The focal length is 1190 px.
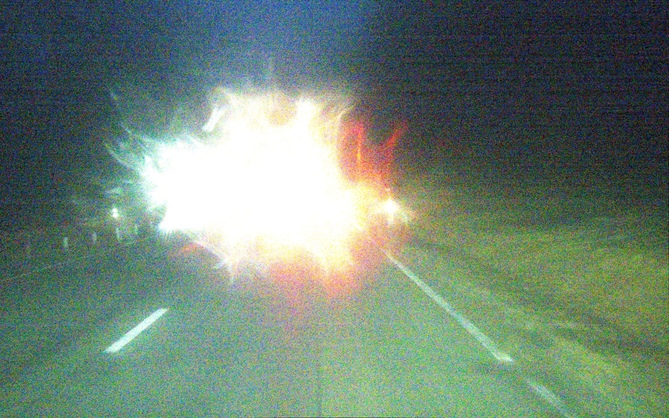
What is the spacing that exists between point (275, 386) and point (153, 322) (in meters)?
4.58

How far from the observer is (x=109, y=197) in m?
38.7

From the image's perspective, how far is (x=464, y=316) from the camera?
14.5m

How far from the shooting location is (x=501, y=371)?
33.9 feet

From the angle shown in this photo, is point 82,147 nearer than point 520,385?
No

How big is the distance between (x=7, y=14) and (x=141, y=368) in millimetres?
33563

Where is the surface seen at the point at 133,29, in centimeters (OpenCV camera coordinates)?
(-1011, -887, 6090)

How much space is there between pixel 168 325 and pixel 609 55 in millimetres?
17133

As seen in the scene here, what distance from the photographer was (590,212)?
30.6 metres

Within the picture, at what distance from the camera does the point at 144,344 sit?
12.0 metres

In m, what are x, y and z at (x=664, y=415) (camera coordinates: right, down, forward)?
(2.04, 1.28, 7.32)

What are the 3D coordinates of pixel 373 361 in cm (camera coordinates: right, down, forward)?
(36, 135, 1041)

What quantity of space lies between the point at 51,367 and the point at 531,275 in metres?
10.0

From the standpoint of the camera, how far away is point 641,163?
973 inches

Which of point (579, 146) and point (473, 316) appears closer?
point (473, 316)

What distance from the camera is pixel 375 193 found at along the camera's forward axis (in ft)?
114

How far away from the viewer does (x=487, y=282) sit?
1691 centimetres

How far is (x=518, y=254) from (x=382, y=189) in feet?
44.8

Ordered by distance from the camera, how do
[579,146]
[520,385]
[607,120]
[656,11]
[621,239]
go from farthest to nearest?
1. [579,146]
2. [607,120]
3. [656,11]
4. [621,239]
5. [520,385]

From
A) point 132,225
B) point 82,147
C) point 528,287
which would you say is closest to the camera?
point 528,287

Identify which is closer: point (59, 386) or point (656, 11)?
point (59, 386)

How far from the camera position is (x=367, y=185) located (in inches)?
1371

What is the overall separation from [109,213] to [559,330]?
28809 mm
